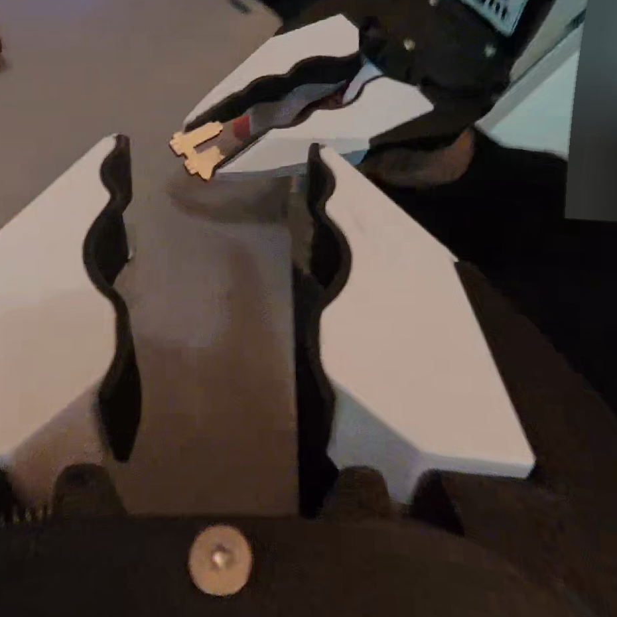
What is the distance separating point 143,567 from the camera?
2.13 inches

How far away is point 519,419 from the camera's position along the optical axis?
2.99 inches

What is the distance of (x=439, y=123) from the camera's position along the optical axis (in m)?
0.232

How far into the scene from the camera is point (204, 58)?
0.392 metres

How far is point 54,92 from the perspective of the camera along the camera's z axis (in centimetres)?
24.3

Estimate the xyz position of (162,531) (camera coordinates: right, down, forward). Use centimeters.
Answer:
(-1.5, 2.1, 5.7)

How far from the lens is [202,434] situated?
0.195 metres

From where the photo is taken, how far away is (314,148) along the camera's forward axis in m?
0.135

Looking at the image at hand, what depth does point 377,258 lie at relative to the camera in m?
0.096

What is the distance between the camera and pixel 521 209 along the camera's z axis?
1.178ft

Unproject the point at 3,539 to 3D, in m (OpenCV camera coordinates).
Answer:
(-0.030, 0.021, 0.053)
